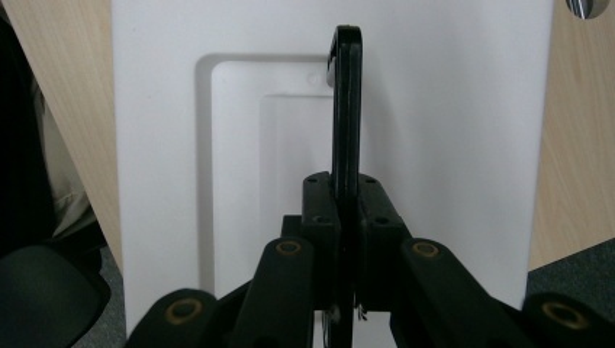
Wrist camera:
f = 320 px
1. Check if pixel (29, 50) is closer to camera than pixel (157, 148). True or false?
false
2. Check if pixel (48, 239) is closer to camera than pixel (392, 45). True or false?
false
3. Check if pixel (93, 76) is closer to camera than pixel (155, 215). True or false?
false
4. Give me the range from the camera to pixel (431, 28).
0.161 meters
